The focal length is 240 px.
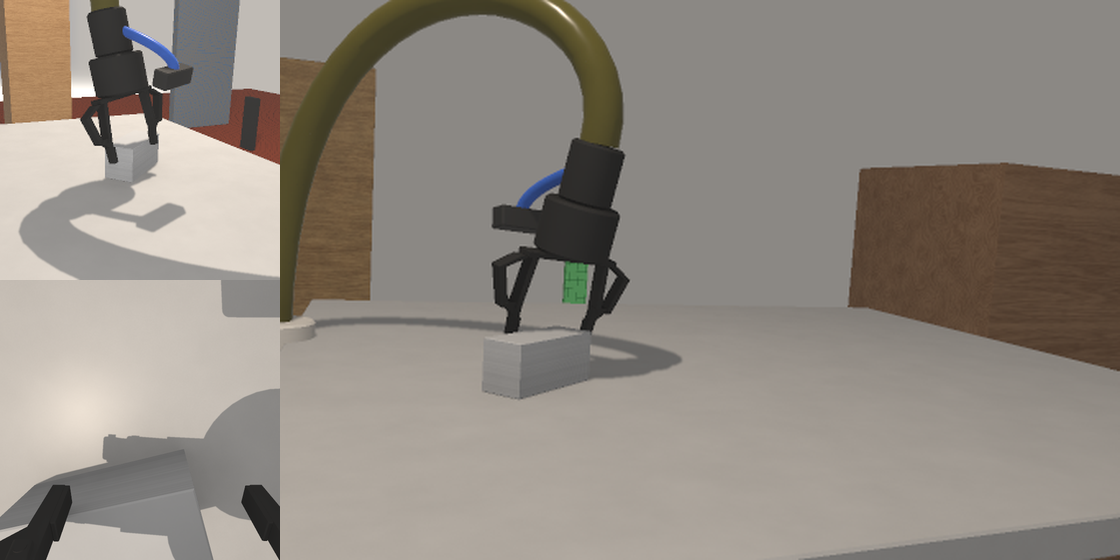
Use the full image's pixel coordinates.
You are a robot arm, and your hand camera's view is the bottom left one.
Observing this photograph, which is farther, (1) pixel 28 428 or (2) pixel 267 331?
(1) pixel 28 428

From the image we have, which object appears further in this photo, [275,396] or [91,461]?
[91,461]

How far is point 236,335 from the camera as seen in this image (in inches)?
5.29

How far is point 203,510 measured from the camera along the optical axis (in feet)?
0.525

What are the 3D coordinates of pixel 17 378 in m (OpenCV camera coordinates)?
(-0.079, -0.027, 0.152)

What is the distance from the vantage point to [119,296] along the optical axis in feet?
0.444

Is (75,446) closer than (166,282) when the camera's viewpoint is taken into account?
No

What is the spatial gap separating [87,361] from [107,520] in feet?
0.301

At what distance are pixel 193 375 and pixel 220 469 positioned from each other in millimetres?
63

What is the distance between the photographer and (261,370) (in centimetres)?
13.7

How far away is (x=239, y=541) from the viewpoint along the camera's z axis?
0.163 m

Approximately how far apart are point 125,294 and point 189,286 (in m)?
0.036

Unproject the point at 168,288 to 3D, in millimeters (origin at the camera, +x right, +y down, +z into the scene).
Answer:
(16, -74, 132)

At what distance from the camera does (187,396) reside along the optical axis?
144mm

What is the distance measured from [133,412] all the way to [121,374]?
25 mm

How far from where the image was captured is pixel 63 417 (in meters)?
0.155

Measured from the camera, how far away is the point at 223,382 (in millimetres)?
140

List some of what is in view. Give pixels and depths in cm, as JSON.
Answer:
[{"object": "block", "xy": [124, 513], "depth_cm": 10.7}]
